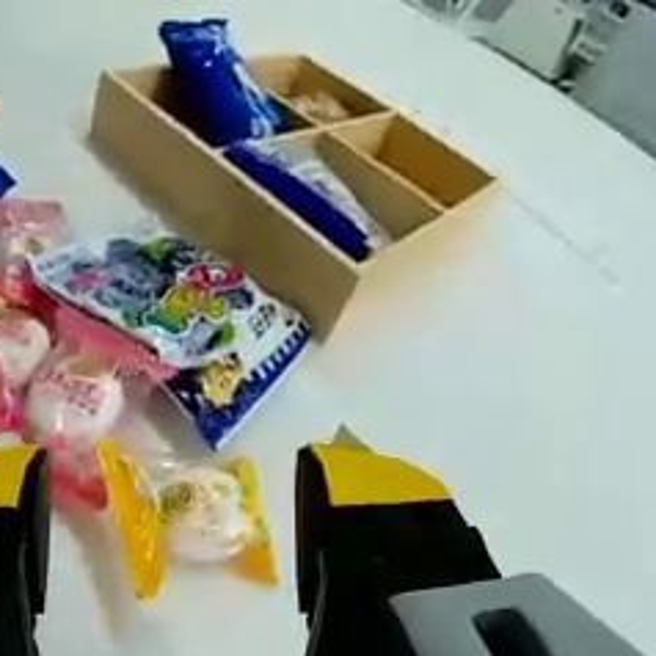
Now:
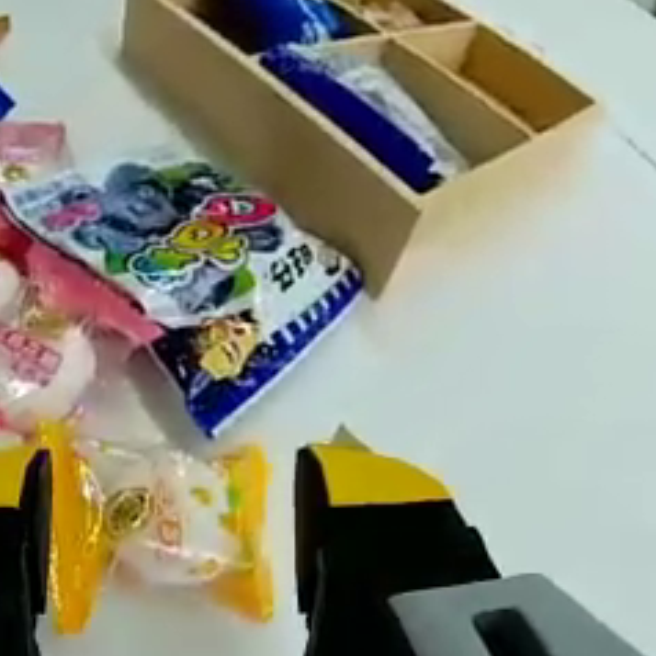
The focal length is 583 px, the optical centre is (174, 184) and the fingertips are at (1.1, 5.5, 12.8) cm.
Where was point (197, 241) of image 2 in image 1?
[187, 301]
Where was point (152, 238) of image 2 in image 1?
[152, 299]
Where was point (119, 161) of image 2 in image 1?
[113, 236]
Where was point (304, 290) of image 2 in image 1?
[271, 339]
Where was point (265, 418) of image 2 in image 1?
[251, 438]
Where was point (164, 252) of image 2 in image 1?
[165, 310]
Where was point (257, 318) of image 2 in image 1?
[241, 359]
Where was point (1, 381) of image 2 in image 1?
[59, 414]
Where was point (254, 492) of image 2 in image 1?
[253, 496]
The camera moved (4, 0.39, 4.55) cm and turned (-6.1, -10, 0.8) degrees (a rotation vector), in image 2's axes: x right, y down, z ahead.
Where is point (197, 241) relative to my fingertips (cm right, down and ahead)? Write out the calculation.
Same point in image 1: (187, 301)
Lens distortion: small
With the camera's turn undone = (187, 301) rotated by (6.1, 10, -0.8) degrees = (291, 238)
Parallax in x = 291 − 197 = 94 px
Pixels from centre = 291 − 174 = 117 px
Depth = (focal length × move right − pixels from centre × move ahead) / parallax = (583 × 4 − 117 × 4.55) / 94 = (2332 − 532.35) / 94 = 1799.65 / 94 = 19.1 cm
Right of the camera = (x − centre x) × depth / focal length = (197 − 174) × 19.1 / 583 = 0.8 cm
Down from the camera = (y − centre y) × depth / focal length = (241 − 184) × 19.1 / 583 = 1.9 cm
Offset = (right, down, depth) − fingertips = (0.8, 1.9, 19.1) − (1.1, 5.5, 12.8) = (-0.3, -3.6, 6.3) cm
Between the fingers? no
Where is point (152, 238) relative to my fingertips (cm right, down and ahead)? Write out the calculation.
Same point in image 1: (152, 299)
Lens distortion: small
With the camera's turn undone = (152, 299) rotated by (6.1, 10, -0.8) degrees = (255, 236)
Parallax in x = 255 − 152 = 103 px
Pixels from centre = 255 − 174 = 81 px
Depth = (focal length × move right − pixels from centre × move ahead) / parallax = (583 × 4 − 81 × 4.55) / 103 = (2332 − 368.55) / 103 = 1963.45 / 103 = 19.1 cm
Right of the camera = (x − centre x) × depth / focal length = (152 − 174) × 19.1 / 583 = -0.7 cm
Down from the camera = (y − centre y) × depth / focal length = (238 − 184) × 19.1 / 583 = 1.8 cm
Offset = (right, down, depth) − fingertips = (-0.7, 1.8, 19.1) − (1.1, 5.5, 12.8) = (-1.8, -3.7, 6.3) cm
Between the fingers? no
